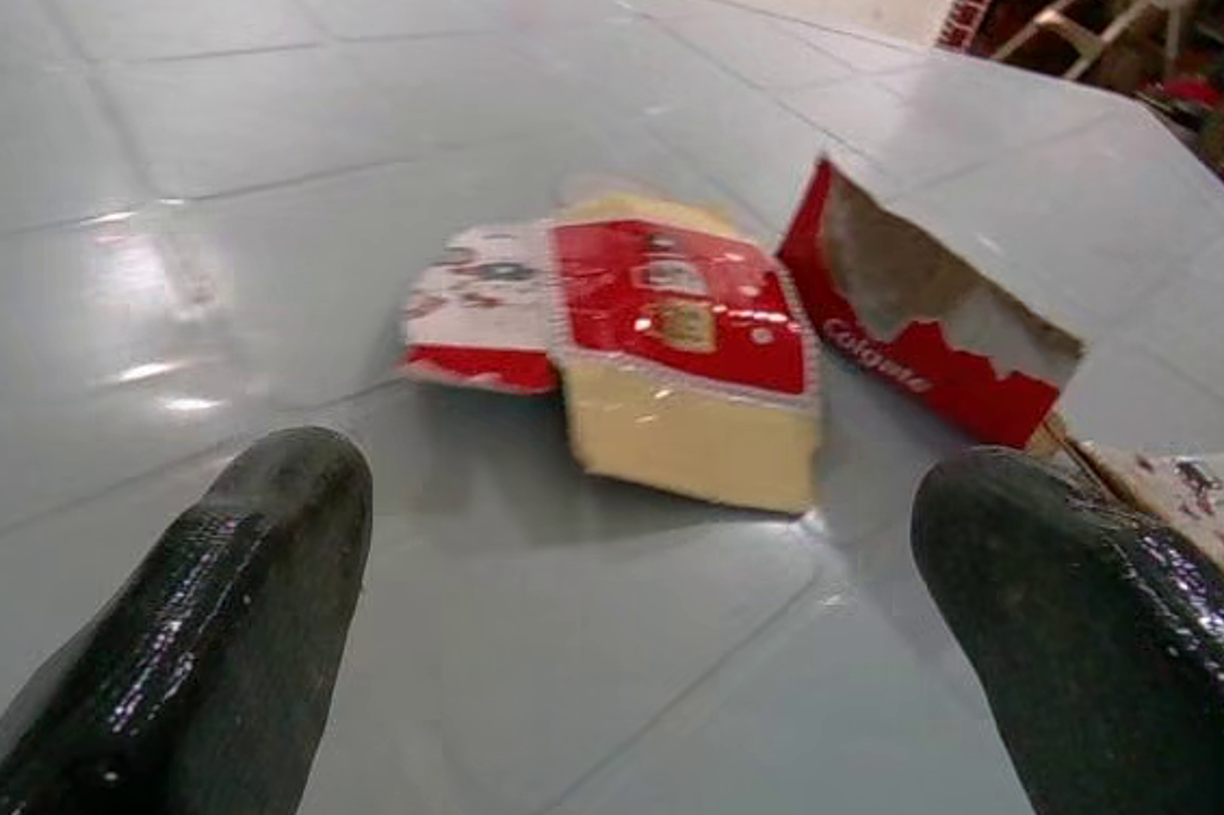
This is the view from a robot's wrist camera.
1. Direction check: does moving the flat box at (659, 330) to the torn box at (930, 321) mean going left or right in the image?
right
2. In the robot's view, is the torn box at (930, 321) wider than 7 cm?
no
